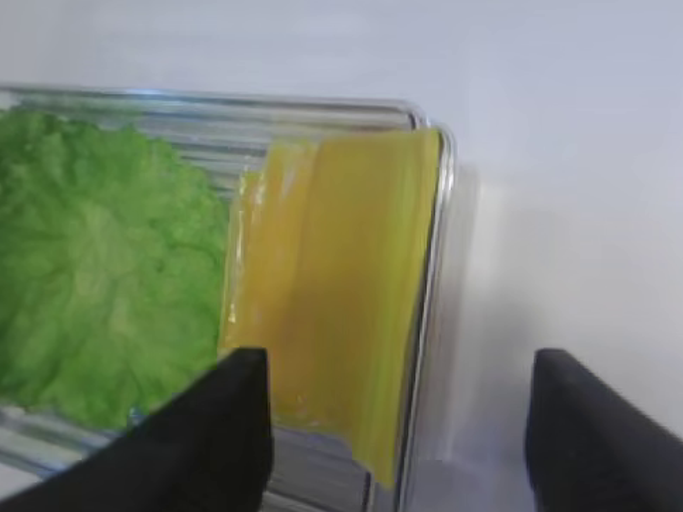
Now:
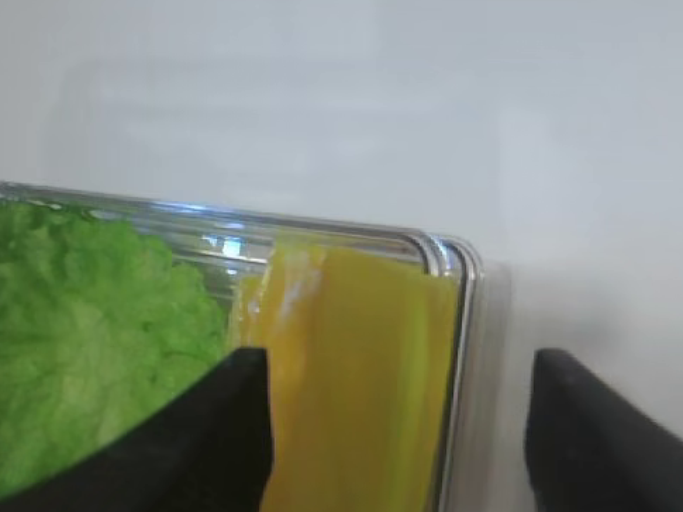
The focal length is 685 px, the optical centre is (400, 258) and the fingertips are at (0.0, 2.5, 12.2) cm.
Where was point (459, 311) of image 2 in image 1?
[435, 194]
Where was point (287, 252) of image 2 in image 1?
[284, 147]
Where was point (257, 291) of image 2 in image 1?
[256, 187]
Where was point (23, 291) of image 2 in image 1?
[37, 192]
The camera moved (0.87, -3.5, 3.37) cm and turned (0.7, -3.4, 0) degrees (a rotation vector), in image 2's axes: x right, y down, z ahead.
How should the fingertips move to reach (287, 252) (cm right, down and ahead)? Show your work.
In image 1: (284, 147)
Lens distortion: small
Corrected for the turn = (284, 147) rotated by (-0.7, 3.4, 0) degrees = (326, 156)
Shift in y = 156 - 252 = -96 px
Pixels from centre = 156 - 258 = -102 px
Depth = (focal length * move down - pixels from centre * move ahead) / shift = (685 * (-3.5) - (-102) * 3.37) / (-96) = (-2397.5 - (-343.74)) / (-96) = -2053.76 / (-96) = 21.4 cm
Right of the camera = (x - centre x) * depth / focal length = (287 - 400) * 21.4 / 685 = -3.5 cm
Down from the camera = (y - centre y) * depth / focal length = (252 - 258) * 21.4 / 685 = -0.2 cm
From the fingertips = (right, down, depth) - fingertips = (-3.5, -0.2, 21.4) - (0.0, 2.5, 12.2) = (-3.5, -2.7, 9.2) cm
Would the fingertips close on that exact spot? no
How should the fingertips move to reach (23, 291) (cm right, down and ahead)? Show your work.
In image 1: (37, 192)
Lens distortion: small
Corrected for the turn = (37, 192) rotated by (-0.7, 3.4, 0) degrees = (88, 202)
Shift in y = 202 - 291 = -89 px
Pixels from centre = 202 - 258 = -56 px
Depth = (focal length * move down - pixels from centre * move ahead) / shift = (685 * (-3.5) - (-56) * 3.37) / (-89) = (-2397.5 - (-188.72)) / (-89) = -2208.78 / (-89) = 24.8 cm
Right of the camera = (x - centre x) * depth / focal length = (23 - 400) * 24.8 / 685 = -13.6 cm
Down from the camera = (y - centre y) * depth / focal length = (291 - 258) * 24.8 / 685 = 1.2 cm
From the fingertips = (right, down, depth) - fingertips = (-13.6, 1.2, 24.8) - (0.0, 2.5, 12.2) = (-13.6, -1.3, 12.6) cm
Would the fingertips close on that exact spot? no
